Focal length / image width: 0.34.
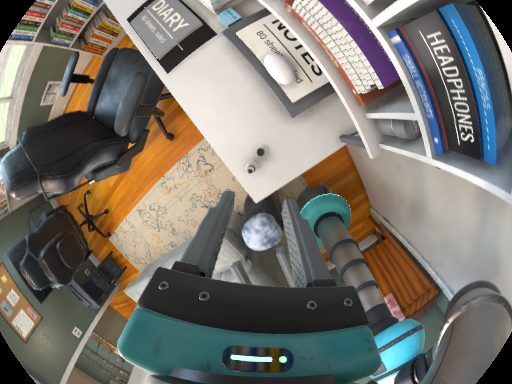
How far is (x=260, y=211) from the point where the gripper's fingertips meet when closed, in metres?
0.726

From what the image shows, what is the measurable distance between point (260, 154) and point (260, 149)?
0.048 feet

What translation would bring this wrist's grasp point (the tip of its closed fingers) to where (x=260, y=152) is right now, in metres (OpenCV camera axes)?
(0.010, -0.124, 0.330)

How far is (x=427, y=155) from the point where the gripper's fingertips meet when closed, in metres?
0.272

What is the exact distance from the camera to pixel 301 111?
1.389 feet

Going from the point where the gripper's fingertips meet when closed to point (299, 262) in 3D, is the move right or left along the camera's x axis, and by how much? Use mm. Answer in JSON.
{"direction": "right", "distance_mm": 21}

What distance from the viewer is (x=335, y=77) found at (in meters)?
0.273

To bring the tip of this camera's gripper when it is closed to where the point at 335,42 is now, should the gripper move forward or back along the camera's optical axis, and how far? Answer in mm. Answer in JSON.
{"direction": "forward", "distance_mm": 36}

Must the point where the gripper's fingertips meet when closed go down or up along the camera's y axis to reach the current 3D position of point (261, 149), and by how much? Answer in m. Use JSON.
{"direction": "up", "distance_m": 0.132}

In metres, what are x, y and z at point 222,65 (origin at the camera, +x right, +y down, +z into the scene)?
(-0.098, -0.372, 0.417)

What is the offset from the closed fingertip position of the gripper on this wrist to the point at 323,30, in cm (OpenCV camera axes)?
(11.5, -29.1, 2.9)

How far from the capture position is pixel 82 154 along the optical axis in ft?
1.491

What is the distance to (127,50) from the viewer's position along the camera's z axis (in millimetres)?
550

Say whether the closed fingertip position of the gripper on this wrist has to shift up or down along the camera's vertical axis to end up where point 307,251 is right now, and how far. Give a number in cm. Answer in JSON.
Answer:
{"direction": "down", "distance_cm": 2.4}

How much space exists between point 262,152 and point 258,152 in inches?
0.45

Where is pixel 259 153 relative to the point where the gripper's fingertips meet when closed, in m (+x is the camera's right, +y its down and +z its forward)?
(0.007, -0.121, 0.331)

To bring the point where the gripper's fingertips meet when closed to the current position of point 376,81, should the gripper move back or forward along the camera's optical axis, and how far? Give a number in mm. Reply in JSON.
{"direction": "forward", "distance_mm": 26}

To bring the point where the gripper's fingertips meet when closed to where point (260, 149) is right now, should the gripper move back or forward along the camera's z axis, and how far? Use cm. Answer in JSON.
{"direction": "forward", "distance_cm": 32.7}

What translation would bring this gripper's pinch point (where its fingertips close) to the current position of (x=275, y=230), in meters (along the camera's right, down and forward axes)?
(0.091, 0.176, 0.663)
